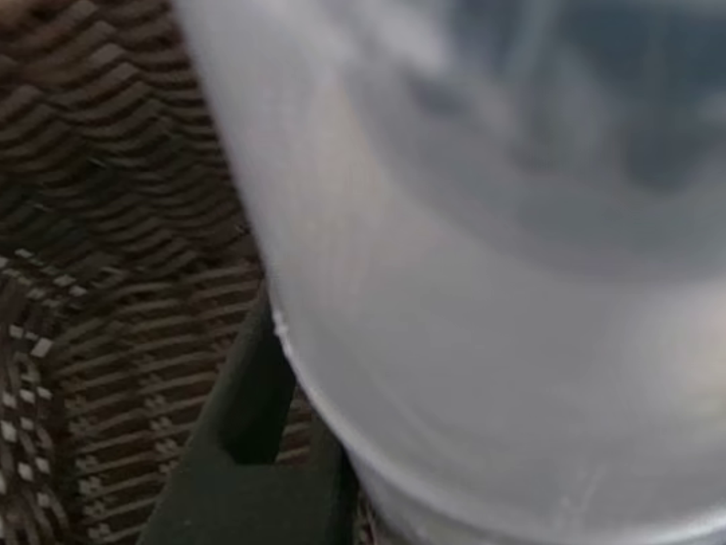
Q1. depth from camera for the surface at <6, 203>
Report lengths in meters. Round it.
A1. ~0.20 meters

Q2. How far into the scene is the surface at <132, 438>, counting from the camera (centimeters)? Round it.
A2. ~23 centimeters

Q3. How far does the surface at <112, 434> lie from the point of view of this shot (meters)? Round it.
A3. ~0.23 meters

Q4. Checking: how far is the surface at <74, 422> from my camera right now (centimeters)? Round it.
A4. ~23 centimeters

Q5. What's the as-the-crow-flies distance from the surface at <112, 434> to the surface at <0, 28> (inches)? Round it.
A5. ~4 inches

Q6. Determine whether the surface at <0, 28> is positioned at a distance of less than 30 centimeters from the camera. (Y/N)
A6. Y

